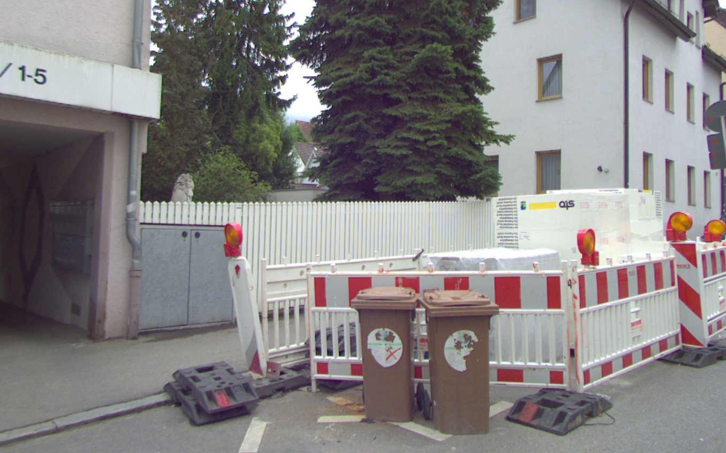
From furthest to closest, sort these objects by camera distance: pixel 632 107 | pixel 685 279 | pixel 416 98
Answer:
pixel 632 107, pixel 416 98, pixel 685 279

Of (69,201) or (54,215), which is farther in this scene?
(54,215)

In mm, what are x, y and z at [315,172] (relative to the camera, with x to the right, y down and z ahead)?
(-1138, -1250, 12626)

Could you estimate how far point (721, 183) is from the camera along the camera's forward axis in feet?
72.0

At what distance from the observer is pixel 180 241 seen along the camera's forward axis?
21.4 feet

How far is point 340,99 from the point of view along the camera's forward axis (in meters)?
11.7

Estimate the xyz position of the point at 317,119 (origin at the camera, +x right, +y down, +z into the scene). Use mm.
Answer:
(-1129, -2576, 13058)

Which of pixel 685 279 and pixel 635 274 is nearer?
pixel 635 274

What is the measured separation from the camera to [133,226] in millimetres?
5966

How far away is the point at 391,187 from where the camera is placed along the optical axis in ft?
34.9

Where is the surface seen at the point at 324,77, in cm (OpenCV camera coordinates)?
(-83, -306, 1117)

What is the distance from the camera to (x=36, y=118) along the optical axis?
5.30 meters

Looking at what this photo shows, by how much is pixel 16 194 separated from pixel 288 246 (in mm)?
6574

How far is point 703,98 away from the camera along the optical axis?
20.4m

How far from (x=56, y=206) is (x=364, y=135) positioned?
6.03 meters

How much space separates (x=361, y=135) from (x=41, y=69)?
6837 millimetres

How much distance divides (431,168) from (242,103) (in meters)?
20.8

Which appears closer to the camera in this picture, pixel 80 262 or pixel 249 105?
pixel 80 262

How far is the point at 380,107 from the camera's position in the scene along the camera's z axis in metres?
10.9

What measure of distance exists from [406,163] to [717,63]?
58.4 feet

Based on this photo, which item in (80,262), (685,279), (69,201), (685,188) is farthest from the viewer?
(685,188)

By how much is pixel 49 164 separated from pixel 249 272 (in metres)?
4.10

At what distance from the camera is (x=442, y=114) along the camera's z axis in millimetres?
10508
